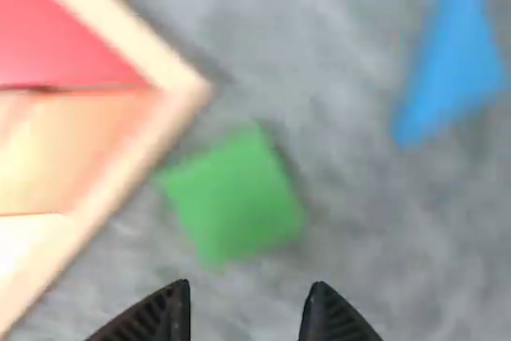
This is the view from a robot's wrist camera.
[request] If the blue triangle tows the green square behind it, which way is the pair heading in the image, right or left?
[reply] Right
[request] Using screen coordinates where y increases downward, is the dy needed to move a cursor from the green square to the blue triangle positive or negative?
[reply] Negative
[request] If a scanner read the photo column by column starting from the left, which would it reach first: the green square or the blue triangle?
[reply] The green square
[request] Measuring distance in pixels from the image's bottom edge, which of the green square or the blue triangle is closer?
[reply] The green square
